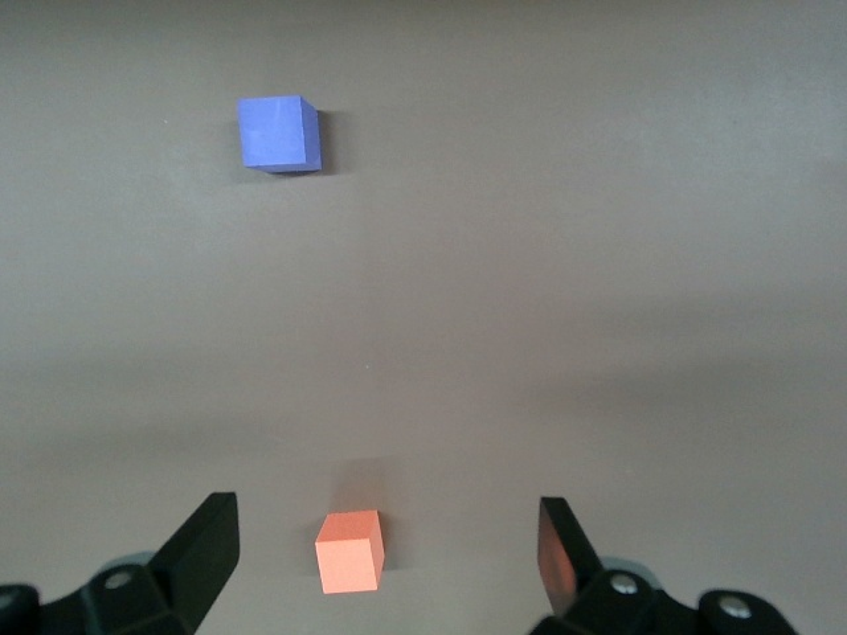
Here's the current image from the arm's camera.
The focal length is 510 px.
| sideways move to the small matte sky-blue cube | 121 millimeters to the left |
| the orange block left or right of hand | left |
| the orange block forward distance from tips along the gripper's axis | 362 millimeters |
